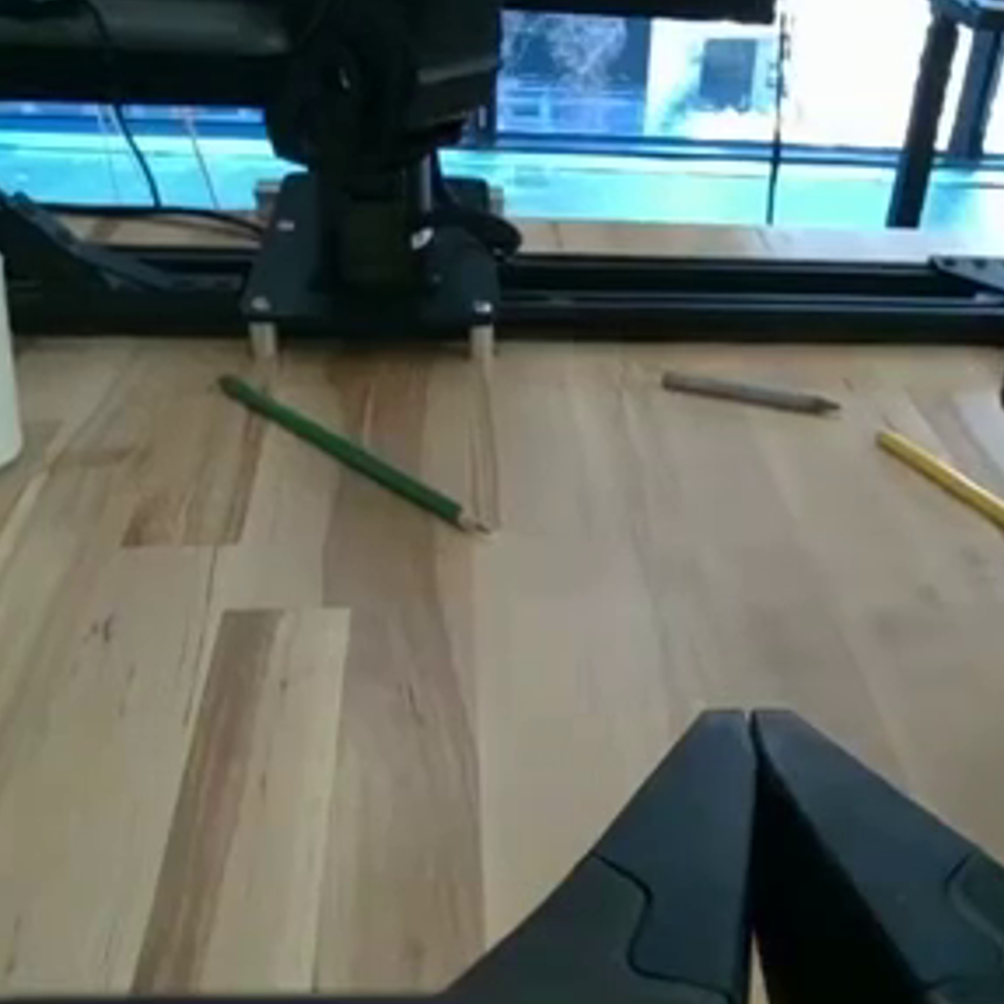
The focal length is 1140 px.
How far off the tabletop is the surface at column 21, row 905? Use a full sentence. Measured up from the tabletop, the surface at column 21, row 905 is at 0.0 centimetres.
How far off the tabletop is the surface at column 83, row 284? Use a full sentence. The surface at column 83, row 284 is 2.4 centimetres above the tabletop.
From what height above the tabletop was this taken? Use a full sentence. The lens's height over the tabletop is 26.2 centimetres.
